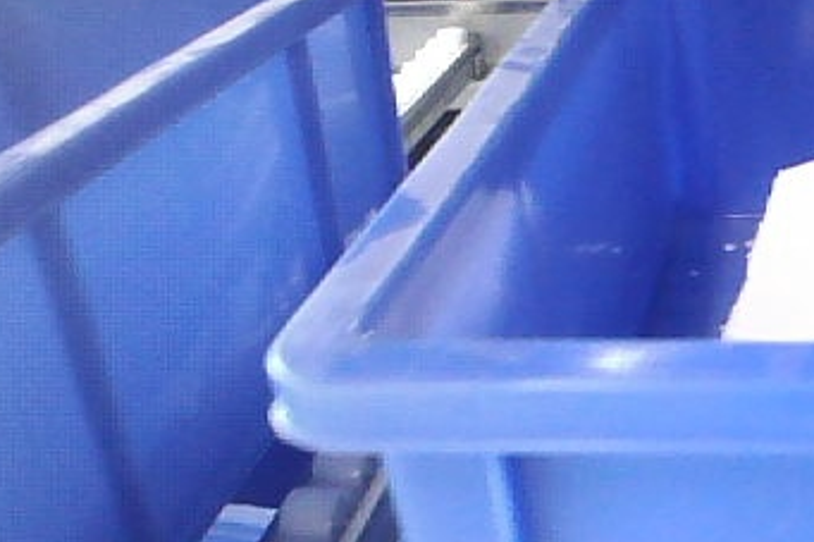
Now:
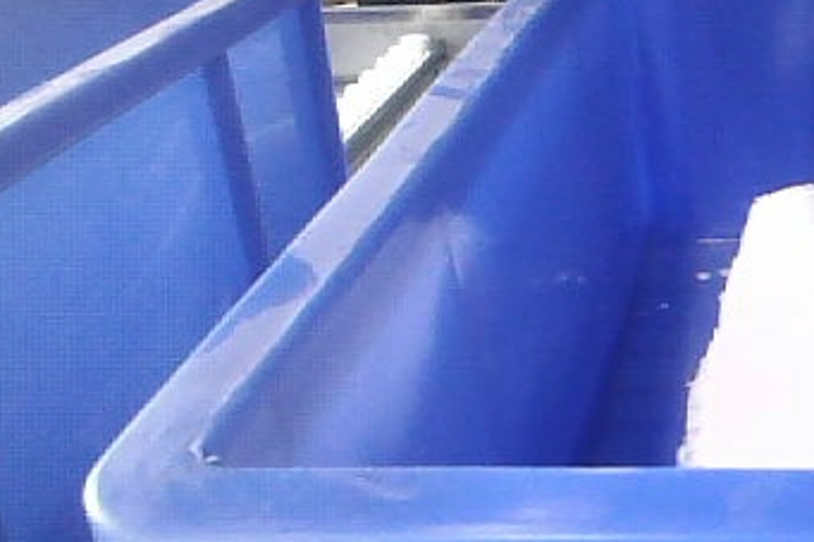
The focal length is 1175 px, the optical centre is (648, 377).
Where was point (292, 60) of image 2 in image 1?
[357, 47]
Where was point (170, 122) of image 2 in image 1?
[256, 98]
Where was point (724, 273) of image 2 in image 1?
[748, 243]
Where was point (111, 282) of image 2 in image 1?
[209, 238]
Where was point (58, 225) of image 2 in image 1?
[171, 184]
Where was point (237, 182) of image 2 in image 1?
[310, 155]
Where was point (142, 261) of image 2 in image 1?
[233, 220]
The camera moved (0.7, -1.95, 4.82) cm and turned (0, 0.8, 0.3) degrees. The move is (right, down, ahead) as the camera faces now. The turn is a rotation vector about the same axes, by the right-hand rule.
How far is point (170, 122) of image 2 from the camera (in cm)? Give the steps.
Same point in image 1: (256, 98)
Lens distortion: small
Corrected for the turn = (256, 98) rotated by (0, -0.8, -0.3) degrees = (236, 99)
Disparity in x = 236 - 170 = 66 px
Pixels from centre = 236 - 648 = -412 px
Depth = (focal length · move right - pixels from centre · move ahead) / disparity = (1175 · 0.7 - (-412) · 4.82) / 66 = (822.5 - (-1985.84)) / 66 = 2808.34 / 66 = 42.6 cm
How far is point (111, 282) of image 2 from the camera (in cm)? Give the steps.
Same point in image 1: (209, 238)
Lens distortion: small
Corrected for the turn = (209, 238) rotated by (0, -0.8, -0.3) degrees = (189, 240)
Disparity in x = 189 - 111 = 78 px
Pixels from centre = 189 - 648 = -459 px
Depth = (focal length · move right - pixels from centre · move ahead) / disparity = (1175 · 0.7 - (-459) · 4.82) / 78 = (822.5 - (-2212.38)) / 78 = 3034.88 / 78 = 38.9 cm
